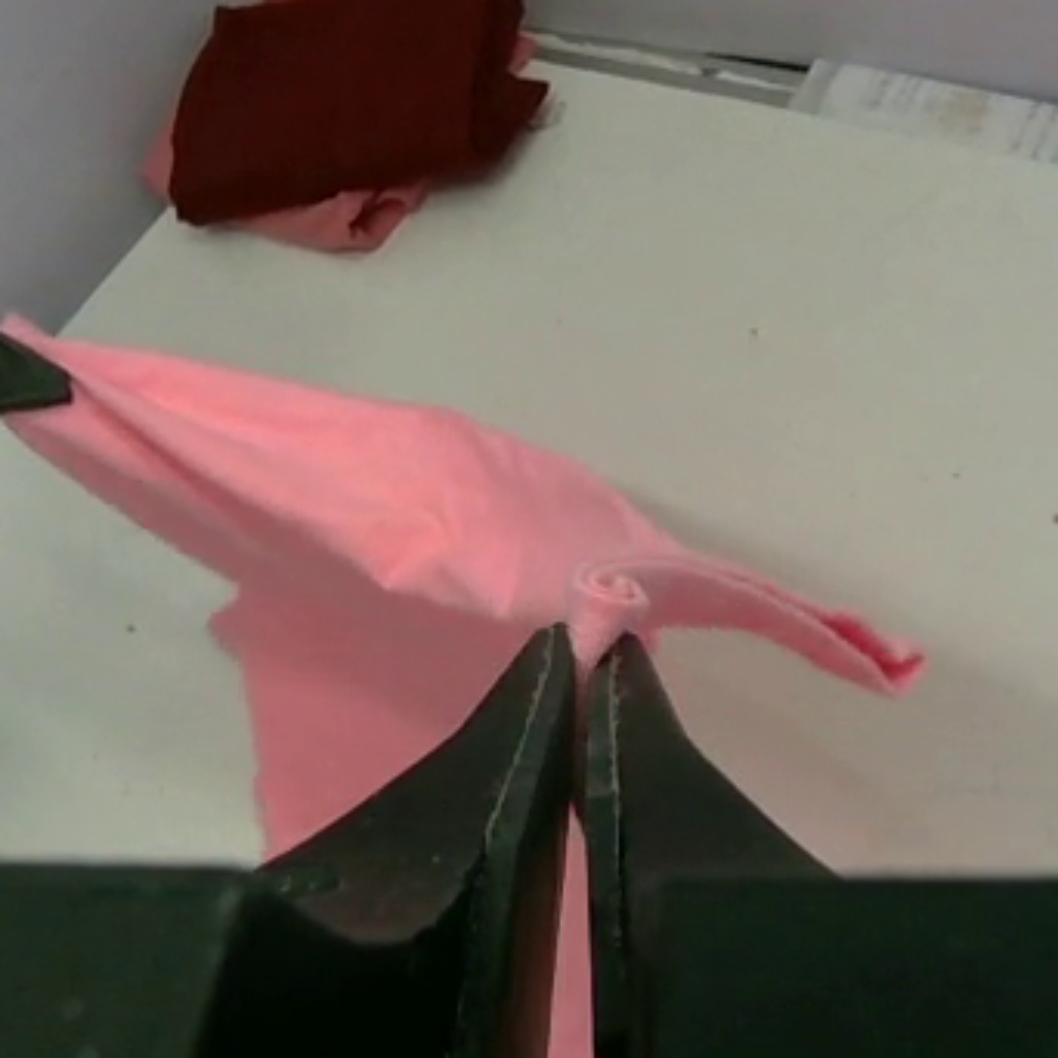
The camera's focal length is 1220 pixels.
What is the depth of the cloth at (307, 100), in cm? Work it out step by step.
True size ≈ 25.1 cm
Edges: (176, 131), (513, 52)
Size in pixels = sqrt((513 - 176)^2 + (131 - 52)^2) = 346 px
Distance from the camera = focal length * true size / size in pixels = 1220 * 25.1 / 346 = 88.5 cm
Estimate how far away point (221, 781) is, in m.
0.652
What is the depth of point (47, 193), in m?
0.896
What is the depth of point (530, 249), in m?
0.790
